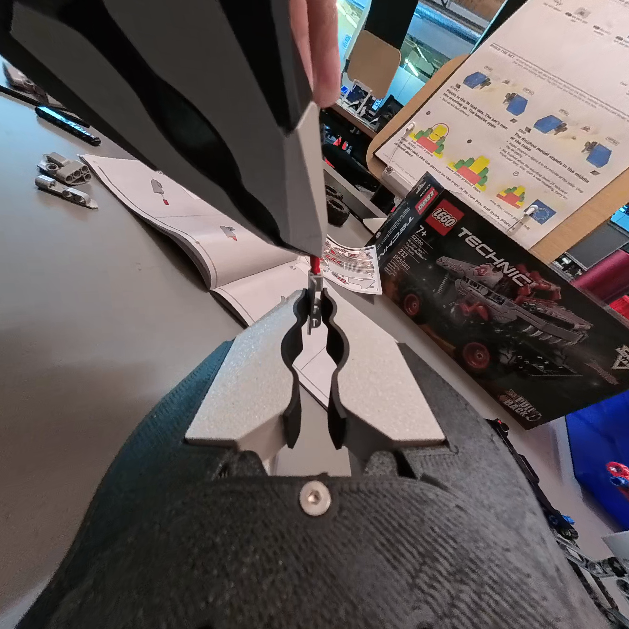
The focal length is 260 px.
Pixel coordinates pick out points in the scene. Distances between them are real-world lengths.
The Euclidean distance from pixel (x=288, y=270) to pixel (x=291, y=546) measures 25.0 centimetres.
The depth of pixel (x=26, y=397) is 12.0 centimetres.
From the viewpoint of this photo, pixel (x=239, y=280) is 23.7 centimetres away.
